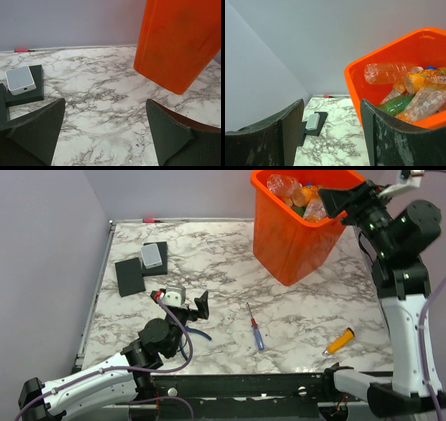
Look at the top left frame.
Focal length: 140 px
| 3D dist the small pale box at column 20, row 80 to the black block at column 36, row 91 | 6.1cm |
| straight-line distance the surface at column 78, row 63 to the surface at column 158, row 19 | 35.5cm |
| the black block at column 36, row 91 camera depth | 42.9cm |
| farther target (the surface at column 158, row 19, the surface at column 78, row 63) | The surface at column 78, row 63 |
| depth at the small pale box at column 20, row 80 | 42.3cm |
